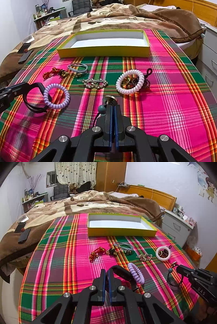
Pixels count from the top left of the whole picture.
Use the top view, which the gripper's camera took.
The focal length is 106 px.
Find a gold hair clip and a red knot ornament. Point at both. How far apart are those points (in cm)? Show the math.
Gold hair clip: at (93, 83), depth ≈ 21.6 cm
Red knot ornament: at (50, 73), depth ≈ 25.2 cm
Offset across the image ≈ 13.0 cm
Depth offset = 25.2 - 21.6 = 3.6 cm
Total distance = √(offset across the image² + depth offset²) = √(13.0² + 3.6²) = 13.5 cm
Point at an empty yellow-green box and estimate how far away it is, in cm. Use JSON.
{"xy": [103, 51], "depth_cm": 28.3}
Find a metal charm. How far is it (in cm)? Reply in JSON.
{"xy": [110, 99], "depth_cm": 13.6}
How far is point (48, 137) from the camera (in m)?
0.132
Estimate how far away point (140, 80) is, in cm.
17.5
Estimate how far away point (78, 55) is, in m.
0.301
